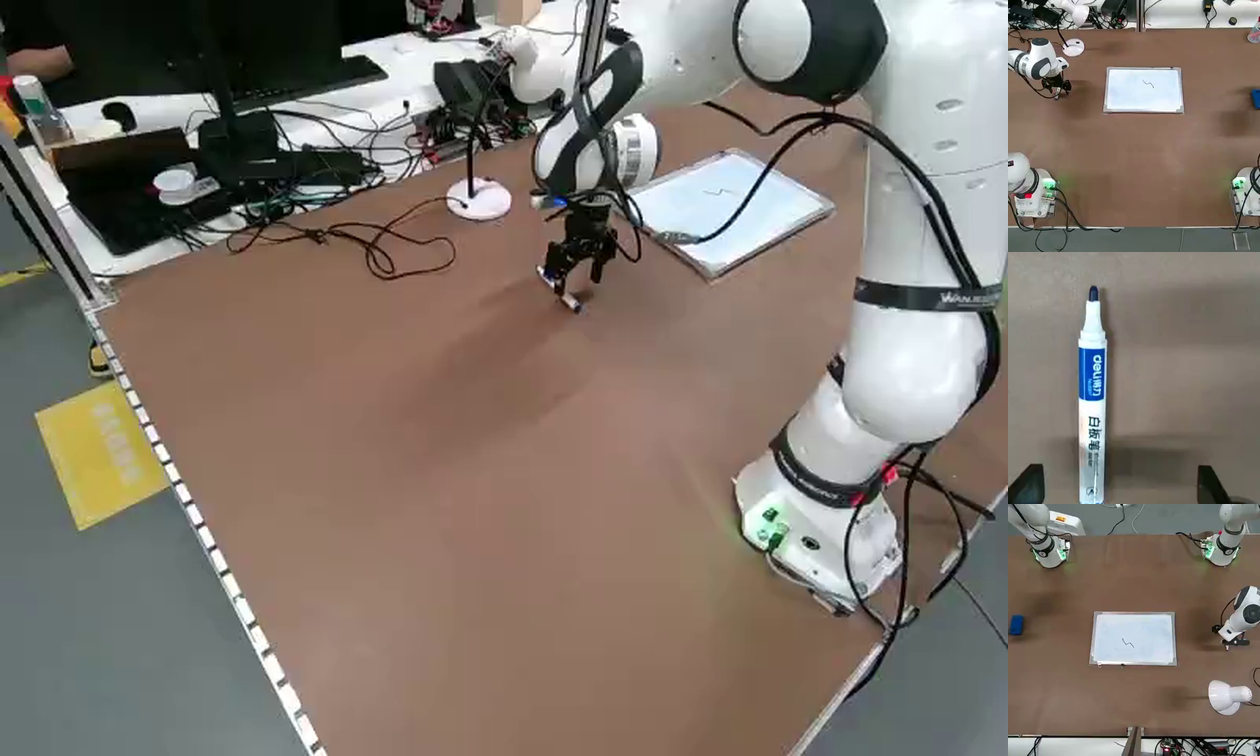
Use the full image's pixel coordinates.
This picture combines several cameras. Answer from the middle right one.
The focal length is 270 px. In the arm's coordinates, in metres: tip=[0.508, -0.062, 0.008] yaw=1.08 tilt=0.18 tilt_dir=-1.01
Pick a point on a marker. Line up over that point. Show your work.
Marker: pixel (1090, 406)
Spot straight below the gripper: (1124, 460)
Error right in the picture ≈ -0.017 m
Error up in the picture ≈ 0.040 m
Picture right, in the arm's axes = (cos(yaw), sin(yaw)) = (cos(1.08), sin(1.08)) = (0.471, 0.882)
Picture up, in the arm's axes = (-sin(yaw), cos(yaw)) = (-0.882, 0.471)
Move = error right · picture right + error up · picture up = -0.017 · (0.471, 0.882) + 0.040 · (-0.882, 0.471) = (-0.043, 0.004) m
New position = tip + move = (0.508, -0.062) + (-0.043, 0.004) = (0.465, -0.058) m
Distance to move = √((-0.043)² + 0.004²) = 0.043 m
Already lined up (within 0.02 m)? 0.043 ≥ 0.02, so no
